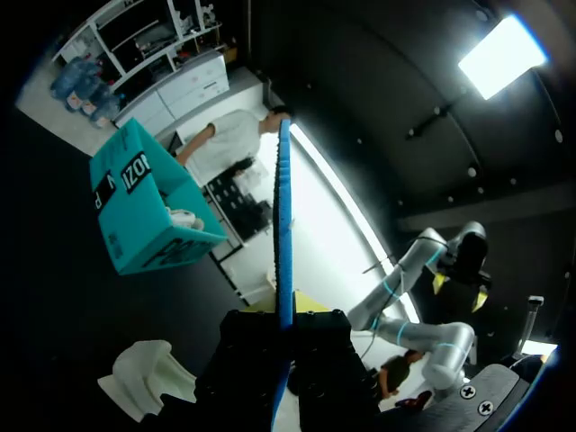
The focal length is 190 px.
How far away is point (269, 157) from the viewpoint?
332.0cm

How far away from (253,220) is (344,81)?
2.565 m

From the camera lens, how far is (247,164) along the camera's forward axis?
1.270 meters

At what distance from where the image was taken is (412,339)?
41.3 centimetres

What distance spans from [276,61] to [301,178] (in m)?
2.448

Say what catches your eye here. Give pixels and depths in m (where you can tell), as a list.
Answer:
- insole (284, 225)
- sneaker (184, 219): 0.424 m

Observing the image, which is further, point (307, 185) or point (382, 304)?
point (307, 185)

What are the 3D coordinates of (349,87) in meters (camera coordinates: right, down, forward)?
(0.922, -1.972, 2.209)

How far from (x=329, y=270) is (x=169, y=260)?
310.1 cm

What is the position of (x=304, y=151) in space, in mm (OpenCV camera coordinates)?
(327, -1312, 3445)

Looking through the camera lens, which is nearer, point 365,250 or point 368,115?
point 368,115

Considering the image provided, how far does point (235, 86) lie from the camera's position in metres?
2.791

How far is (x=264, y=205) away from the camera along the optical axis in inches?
112.77

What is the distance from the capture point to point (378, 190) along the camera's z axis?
3.139 meters

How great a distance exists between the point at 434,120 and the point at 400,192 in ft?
4.806

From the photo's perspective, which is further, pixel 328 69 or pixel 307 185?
pixel 307 185

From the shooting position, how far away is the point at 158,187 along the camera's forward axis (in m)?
0.546

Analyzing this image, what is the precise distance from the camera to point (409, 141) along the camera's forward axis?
77.97 inches
